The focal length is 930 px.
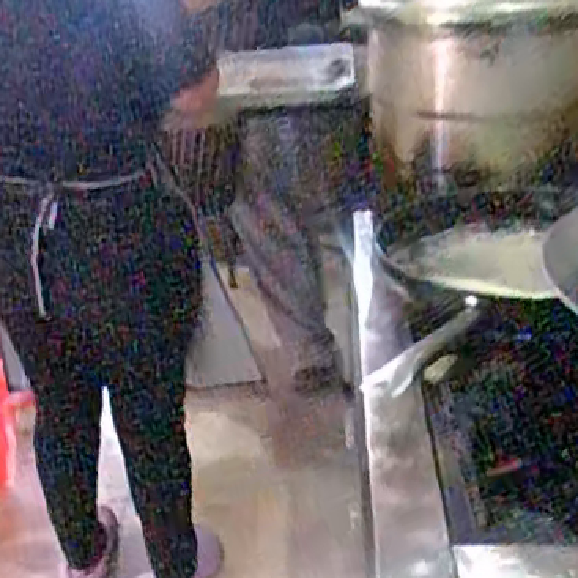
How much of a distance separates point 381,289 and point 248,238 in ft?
5.641

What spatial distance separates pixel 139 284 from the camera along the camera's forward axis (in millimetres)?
1895

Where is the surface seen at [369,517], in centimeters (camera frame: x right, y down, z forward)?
(7.6, 21.6, 87.3)

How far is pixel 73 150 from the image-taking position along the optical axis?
1.420 meters

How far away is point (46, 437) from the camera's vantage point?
83.86 inches

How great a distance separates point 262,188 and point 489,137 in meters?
1.265

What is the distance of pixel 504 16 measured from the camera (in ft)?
4.468

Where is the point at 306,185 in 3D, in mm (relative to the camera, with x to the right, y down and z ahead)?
(45, -287, 2653)

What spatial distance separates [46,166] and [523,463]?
1.021 metres

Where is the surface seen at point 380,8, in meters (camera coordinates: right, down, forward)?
(0.143, -0.446, 1.570)

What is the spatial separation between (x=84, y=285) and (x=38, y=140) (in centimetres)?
46.0

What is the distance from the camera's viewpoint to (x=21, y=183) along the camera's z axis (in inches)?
63.41

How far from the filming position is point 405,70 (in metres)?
1.413

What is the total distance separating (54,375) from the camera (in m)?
2.085

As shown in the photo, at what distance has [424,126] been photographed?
1.443m

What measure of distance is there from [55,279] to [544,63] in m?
0.990

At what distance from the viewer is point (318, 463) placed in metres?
2.481

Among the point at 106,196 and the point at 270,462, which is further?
the point at 270,462

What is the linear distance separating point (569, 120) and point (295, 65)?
668mm

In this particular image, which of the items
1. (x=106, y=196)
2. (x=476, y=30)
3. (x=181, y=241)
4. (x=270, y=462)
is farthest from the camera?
(x=270, y=462)

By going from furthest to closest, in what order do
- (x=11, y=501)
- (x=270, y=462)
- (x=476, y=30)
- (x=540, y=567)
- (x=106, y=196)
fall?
(x=270, y=462) → (x=11, y=501) → (x=106, y=196) → (x=476, y=30) → (x=540, y=567)

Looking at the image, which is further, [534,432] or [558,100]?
[558,100]

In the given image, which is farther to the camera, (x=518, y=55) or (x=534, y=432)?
(x=518, y=55)
